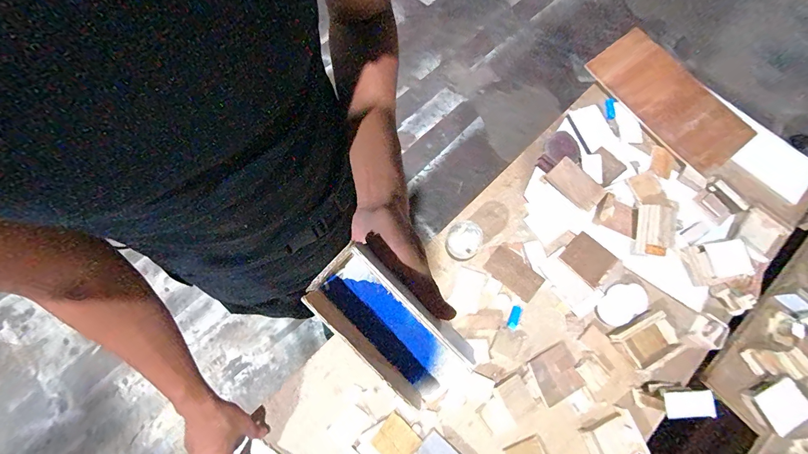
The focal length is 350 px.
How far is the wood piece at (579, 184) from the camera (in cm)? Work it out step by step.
Endpoints: (554, 166), (597, 204)
Actual size ≈ 12.2 cm
Size in pixels = sqrt((597 - 554)^2 + (204 - 166)^2) = 57 px
Distance from the camera = focal length * actual size / size in pixels = 350 * 12.2 / 57 = 74.9 cm
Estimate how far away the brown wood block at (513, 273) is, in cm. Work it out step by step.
Endpoints: (491, 254), (537, 290)
Actual size ≈ 11.8 cm
Size in pixels = sqrt((537 - 491)^2 + (290 - 254)^2) = 58 px
Distance from the camera = focal length * actual size / size in pixels = 350 * 11.8 / 58 = 71.2 cm
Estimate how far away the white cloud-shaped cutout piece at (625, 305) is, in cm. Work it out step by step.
Endpoints: (595, 306), (648, 305)
Actual size ≈ 10.3 cm
Size in pixels = sqrt((648 - 595)^2 + (306 - 305)^2) = 53 px
Distance from the camera = focal length * actual size / size in pixels = 350 * 10.3 / 53 = 68.0 cm
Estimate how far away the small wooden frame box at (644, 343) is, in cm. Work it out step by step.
Endpoints: (613, 344), (666, 314)
Actual size ≈ 11.3 cm
Size in pixels = sqrt((666 - 613)^2 + (344 - 314)^2) = 61 px
Distance from the camera = focal length * actual size / size in pixels = 350 * 11.3 / 61 = 64.8 cm
